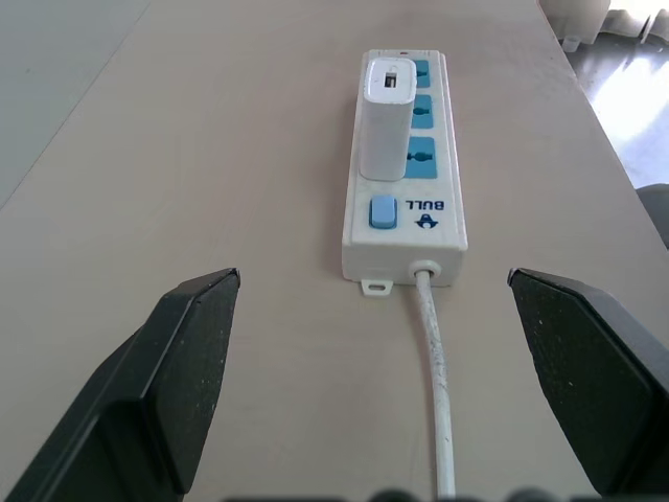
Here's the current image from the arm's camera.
Would you say the surface at (x=192, y=359) or the surface at (x=400, y=189) is farther from the camera?
Answer:
the surface at (x=400, y=189)
what is distance of the power strip at (x=405, y=203) to the camera
Answer:
0.191m
Compute the norm of the vector from the power strip at (x=405, y=203) to the surface at (x=400, y=189).
Answer:
0.009m
Work out how far the surface at (x=359, y=275) is from the camera's viewpoint.
Answer:
0.198m
Quick one: depth of the surface at (x=211, y=342)?
Answer:
0.082m
Estimate the camera's range to the surface at (x=212, y=201).
Answer:
0.242m
